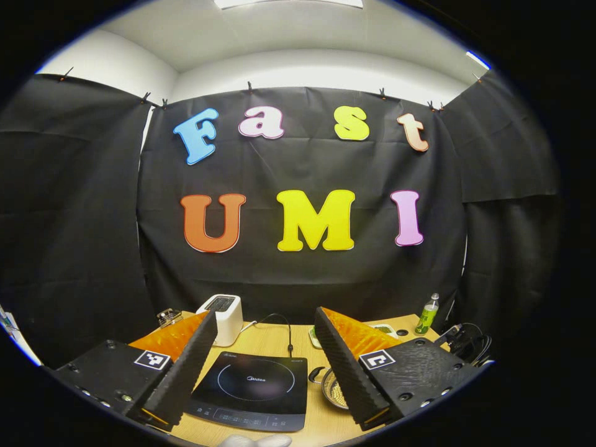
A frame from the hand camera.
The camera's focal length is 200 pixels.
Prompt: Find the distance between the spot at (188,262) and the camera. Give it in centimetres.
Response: around 76.9 centimetres

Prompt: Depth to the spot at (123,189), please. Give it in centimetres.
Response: around 64.2 centimetres

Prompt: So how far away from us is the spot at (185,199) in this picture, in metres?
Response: around 0.775 metres

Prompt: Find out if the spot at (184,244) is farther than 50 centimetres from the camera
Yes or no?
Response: yes

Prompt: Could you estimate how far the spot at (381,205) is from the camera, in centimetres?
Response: around 81.3 centimetres

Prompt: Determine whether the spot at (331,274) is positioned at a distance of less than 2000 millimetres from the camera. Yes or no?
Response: yes

